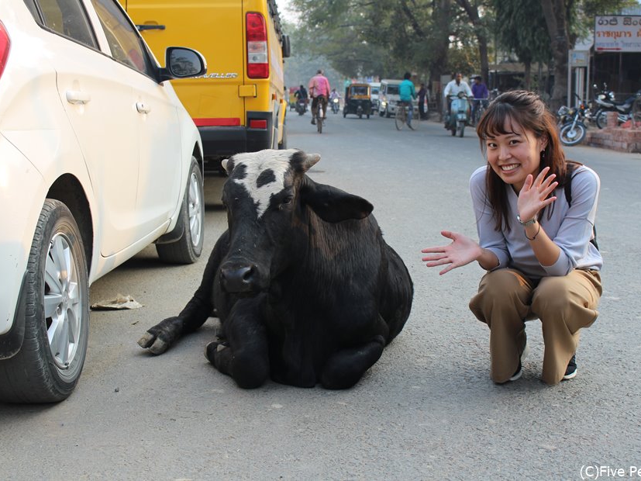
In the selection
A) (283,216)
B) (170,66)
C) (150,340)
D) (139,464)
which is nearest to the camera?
(139,464)

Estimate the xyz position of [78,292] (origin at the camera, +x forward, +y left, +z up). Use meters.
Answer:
(3.85, 1.10, -0.23)

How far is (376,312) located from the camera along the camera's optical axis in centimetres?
400

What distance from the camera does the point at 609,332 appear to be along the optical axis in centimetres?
479

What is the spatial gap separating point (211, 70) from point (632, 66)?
27.8 meters

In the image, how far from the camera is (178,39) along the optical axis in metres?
9.20

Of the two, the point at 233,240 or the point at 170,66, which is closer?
the point at 233,240

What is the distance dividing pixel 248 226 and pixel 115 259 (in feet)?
4.29

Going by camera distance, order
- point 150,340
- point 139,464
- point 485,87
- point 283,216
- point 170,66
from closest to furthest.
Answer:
point 139,464, point 283,216, point 150,340, point 170,66, point 485,87

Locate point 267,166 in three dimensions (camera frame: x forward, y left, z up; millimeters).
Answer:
(3762, 234, 329)

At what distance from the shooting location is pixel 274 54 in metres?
12.0

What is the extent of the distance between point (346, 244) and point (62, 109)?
56.4 inches

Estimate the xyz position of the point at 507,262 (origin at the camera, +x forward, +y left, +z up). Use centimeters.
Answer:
(403, -89, -11)

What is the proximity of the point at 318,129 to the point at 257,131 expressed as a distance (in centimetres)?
1875

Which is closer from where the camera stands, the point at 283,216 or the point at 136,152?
the point at 283,216

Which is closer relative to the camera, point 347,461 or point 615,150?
point 347,461

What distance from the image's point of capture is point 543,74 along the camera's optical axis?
4018 centimetres

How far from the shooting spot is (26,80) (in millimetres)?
3396

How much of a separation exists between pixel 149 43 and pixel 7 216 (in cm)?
654

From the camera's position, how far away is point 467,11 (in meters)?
38.8

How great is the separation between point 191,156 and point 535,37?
27973mm

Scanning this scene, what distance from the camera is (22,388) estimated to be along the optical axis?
11.2ft

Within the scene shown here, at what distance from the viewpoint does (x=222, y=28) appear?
910cm
